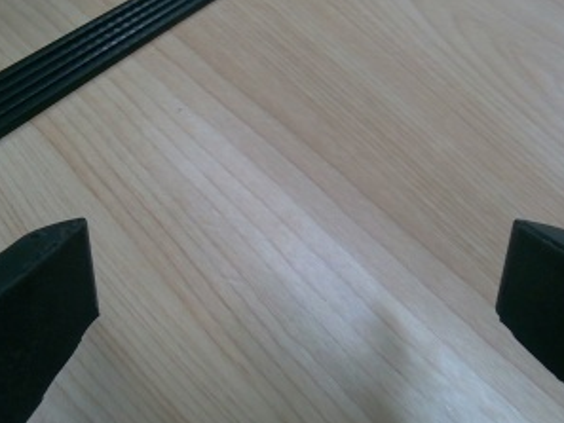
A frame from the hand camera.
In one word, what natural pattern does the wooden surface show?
Grain
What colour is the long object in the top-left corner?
Black
Camera-wise, pixel (447, 399) or the strip at (18, 95), which is closer?
Pixel (447, 399), by the look of it.
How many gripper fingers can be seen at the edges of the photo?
Two gripper fingers can be seen.
